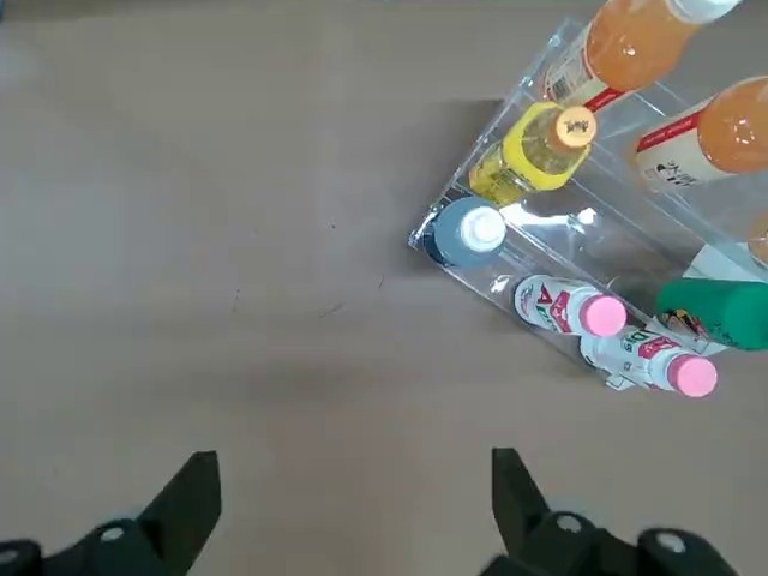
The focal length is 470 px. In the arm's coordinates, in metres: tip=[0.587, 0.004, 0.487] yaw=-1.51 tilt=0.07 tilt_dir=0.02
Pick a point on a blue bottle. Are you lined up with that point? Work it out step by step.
Blue bottle: pixel (465, 234)
Where the gripper would land: (379, 312)
Gap right in the picture: about 0.078 m
Gap up in the picture: about 0.090 m
Picture right, in the arm's axes = (cos(yaw), sin(yaw)) = (cos(-1.51), sin(-1.51)) = (0.061, -0.998)
Picture up, in the arm's axes = (-sin(yaw), cos(yaw)) = (0.998, 0.061)
Move = gap right * picture right + gap up * picture up = 0.078 * (0.061, -0.998) + 0.090 * (0.998, 0.061) = (0.095, -0.072) m
Target = tip + move = (0.587, 0.004) + (0.095, -0.072) = (0.682, -0.068) m
Length of the move = sqrt(0.095^2 + (-0.072)^2) = 0.119 m
Lined up (within 0.02 m)? 0.119 >= 0.02, so no
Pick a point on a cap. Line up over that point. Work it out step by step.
Cap: pixel (604, 312)
Where the gripper would land: (379, 312)
Gap right in the picture: about 0.213 m
Gap up in the picture: about 0.018 m
Picture right, in the arm's axes = (cos(yaw), sin(yaw)) = (cos(-1.51), sin(-1.51)) = (0.061, -0.998)
Picture up, in the arm's axes = (-sin(yaw), cos(yaw)) = (0.998, 0.061)
Move = gap right * picture right + gap up * picture up = 0.213 * (0.061, -0.998) + 0.018 * (0.998, 0.061) = (0.031, -0.211) m
Target = tip + move = (0.587, 0.004) + (0.031, -0.211) = (0.618, -0.207) m
Length of the move = sqrt(0.031^2 + (-0.211)^2) = 0.213 m
Lined up before the move (within 0.02 m)? 0.213 >= 0.02, so no
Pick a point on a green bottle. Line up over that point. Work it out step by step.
Green bottle: pixel (721, 311)
Where the gripper would land: (379, 312)
Gap right in the picture: about 0.326 m
Gap up in the picture: about 0.019 m
Picture right, in the arm's axes = (cos(yaw), sin(yaw)) = (cos(-1.51), sin(-1.51)) = (0.061, -0.998)
Picture up, in the arm's axes = (-sin(yaw), cos(yaw)) = (0.998, 0.061)
Move = gap right * picture right + gap up * picture up = 0.326 * (0.061, -0.998) + 0.019 * (0.998, 0.061) = (0.039, -0.324) m
Target = tip + move = (0.587, 0.004) + (0.039, -0.324) = (0.626, -0.320) m
Length of the move = sqrt(0.039^2 + (-0.324)^2) = 0.326 m
Lined up before the move (within 0.02 m)? 0.326 >= 0.02, so no
